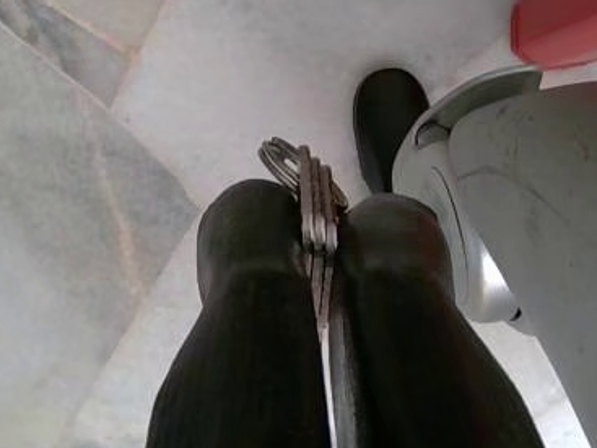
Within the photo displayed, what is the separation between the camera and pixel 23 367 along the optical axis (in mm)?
687

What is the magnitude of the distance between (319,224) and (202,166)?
1.789 feet

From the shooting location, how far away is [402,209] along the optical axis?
0.298 feet

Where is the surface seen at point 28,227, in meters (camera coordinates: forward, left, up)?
(0.651, 0.273, -0.003)

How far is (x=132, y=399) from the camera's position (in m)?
0.68

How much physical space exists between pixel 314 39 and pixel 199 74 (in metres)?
0.11

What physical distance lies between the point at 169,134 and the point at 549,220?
49.5 centimetres

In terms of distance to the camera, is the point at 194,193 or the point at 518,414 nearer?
the point at 518,414

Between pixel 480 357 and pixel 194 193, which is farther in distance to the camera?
pixel 194 193

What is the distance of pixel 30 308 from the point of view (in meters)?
0.67

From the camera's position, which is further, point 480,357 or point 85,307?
point 85,307

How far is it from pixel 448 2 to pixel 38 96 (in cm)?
39.1

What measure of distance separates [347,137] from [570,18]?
21.3cm

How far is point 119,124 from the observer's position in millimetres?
619

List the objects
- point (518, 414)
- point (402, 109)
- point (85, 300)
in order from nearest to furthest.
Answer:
point (518, 414) < point (402, 109) < point (85, 300)

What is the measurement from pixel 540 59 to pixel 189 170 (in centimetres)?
32.6

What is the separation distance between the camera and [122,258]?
649 millimetres

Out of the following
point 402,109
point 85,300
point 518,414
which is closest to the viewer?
point 518,414

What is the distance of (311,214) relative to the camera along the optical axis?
9.0cm

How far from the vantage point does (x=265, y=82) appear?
602 mm

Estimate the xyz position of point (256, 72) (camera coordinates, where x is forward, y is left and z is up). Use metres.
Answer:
(0.600, 0.041, 0.139)

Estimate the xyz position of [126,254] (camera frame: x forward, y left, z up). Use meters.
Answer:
(0.648, 0.173, -0.030)

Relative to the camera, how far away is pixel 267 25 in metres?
0.59
